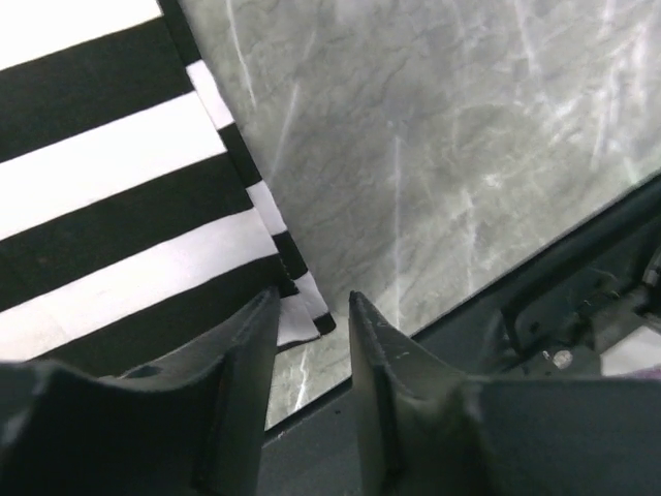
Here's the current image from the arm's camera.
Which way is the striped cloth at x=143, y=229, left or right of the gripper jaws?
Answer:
Left, I think.
